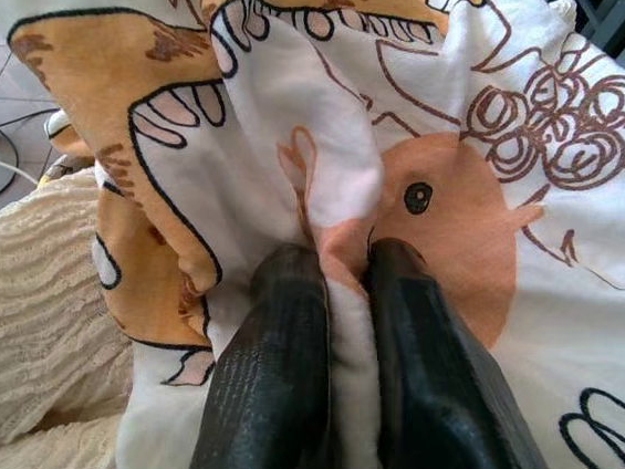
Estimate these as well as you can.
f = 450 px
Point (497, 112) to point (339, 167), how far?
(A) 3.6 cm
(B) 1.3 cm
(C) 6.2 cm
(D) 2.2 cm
C

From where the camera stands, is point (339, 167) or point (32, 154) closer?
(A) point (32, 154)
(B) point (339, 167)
B

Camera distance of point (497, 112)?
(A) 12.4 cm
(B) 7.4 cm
A

